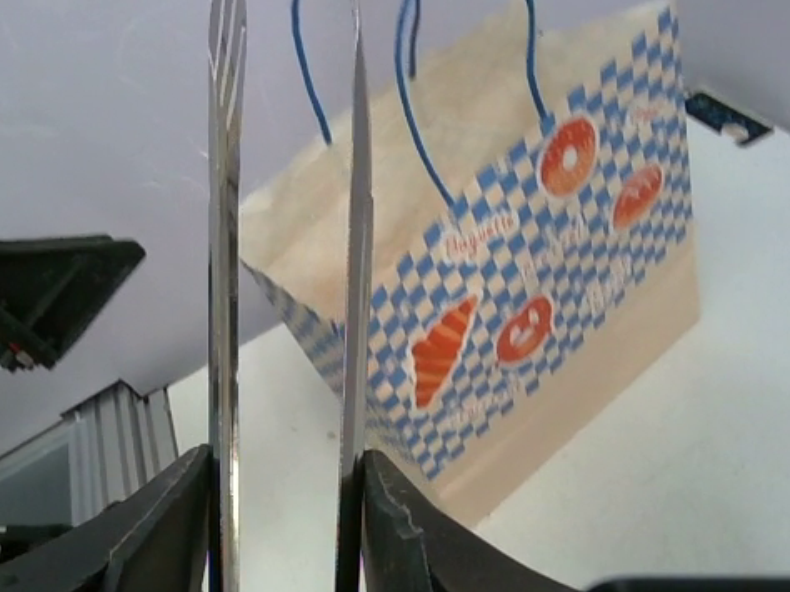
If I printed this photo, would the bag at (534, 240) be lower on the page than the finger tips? No
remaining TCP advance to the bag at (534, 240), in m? 0.23 meters
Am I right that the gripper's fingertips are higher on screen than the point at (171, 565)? Yes
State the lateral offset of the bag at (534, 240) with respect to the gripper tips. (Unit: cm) Right by 14 centimeters
